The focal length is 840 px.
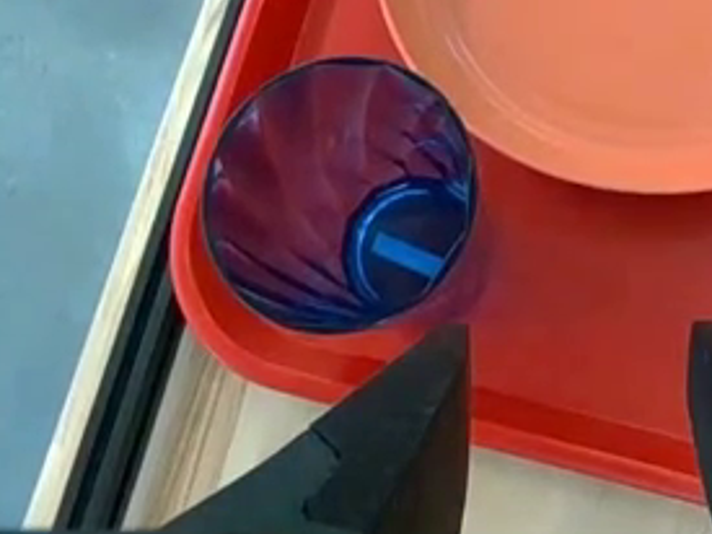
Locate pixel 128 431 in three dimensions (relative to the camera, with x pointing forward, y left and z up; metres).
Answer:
(0.399, 0.098, -0.072)

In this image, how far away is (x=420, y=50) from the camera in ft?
1.187

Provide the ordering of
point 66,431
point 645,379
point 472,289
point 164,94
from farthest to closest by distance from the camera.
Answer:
point 164,94
point 66,431
point 472,289
point 645,379

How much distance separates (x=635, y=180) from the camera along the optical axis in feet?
1.048

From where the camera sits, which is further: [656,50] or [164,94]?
[164,94]

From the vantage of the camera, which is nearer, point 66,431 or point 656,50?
point 656,50

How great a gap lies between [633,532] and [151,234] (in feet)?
0.818

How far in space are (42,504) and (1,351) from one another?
3.671 feet

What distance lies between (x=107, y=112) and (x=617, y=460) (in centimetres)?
130.0

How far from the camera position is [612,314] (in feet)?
1.129

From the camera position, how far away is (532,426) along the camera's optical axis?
33.4cm

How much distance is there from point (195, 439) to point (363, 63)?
200 mm

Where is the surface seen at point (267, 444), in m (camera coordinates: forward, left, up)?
(0.382, 0.036, -0.076)

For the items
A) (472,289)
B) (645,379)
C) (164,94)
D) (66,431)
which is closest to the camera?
(645,379)

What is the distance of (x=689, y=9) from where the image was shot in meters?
0.352

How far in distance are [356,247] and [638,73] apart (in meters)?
0.147

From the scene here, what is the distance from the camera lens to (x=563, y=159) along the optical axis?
0.335 meters

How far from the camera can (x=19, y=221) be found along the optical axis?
1.481 m

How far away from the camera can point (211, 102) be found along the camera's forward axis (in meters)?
0.396

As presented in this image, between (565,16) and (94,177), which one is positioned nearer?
(565,16)

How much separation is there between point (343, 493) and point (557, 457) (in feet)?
0.907

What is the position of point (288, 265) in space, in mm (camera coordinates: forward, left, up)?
(324, 24, 1)

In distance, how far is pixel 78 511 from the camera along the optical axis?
0.397 metres
